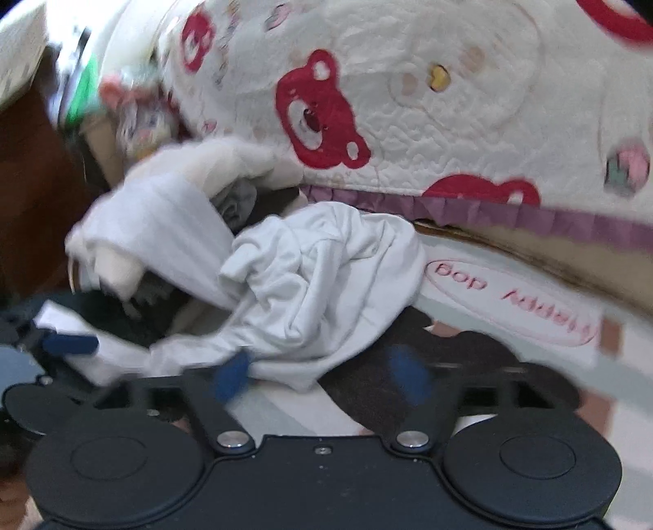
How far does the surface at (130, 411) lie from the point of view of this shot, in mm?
The camera is 60 mm from the surface at (130, 411).
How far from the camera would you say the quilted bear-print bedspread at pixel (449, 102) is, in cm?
37 cm from the camera.
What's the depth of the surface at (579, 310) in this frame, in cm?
Around 28 cm.
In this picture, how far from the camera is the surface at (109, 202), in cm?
Roughly 33 cm from the viewpoint.
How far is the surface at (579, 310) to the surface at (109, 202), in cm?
Somewhere around 62 cm.
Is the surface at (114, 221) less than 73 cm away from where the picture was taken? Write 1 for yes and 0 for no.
1
